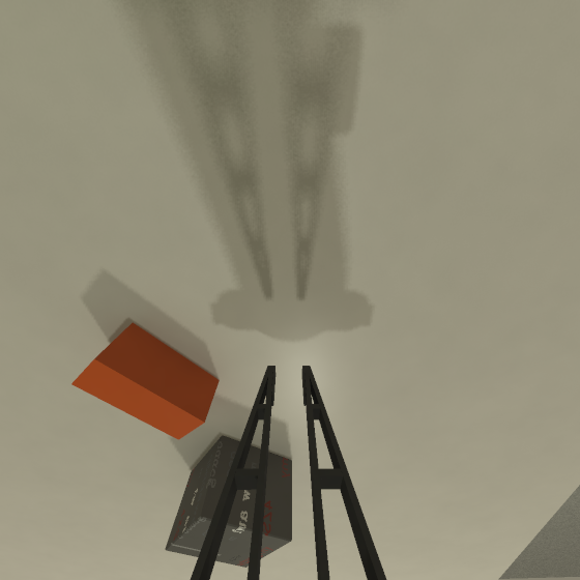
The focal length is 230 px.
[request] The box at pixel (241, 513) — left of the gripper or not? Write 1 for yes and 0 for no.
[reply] 1
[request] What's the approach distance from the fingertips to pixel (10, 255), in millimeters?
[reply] Approximately 31 millimeters.
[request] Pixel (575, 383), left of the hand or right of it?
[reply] Right.
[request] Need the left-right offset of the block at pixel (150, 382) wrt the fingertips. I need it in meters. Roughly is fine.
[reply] Left: 0.08 meters.
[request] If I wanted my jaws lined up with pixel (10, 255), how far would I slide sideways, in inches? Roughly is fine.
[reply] Left: 6 inches.
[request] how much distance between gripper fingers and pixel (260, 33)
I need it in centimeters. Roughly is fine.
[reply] Approximately 15 centimeters.
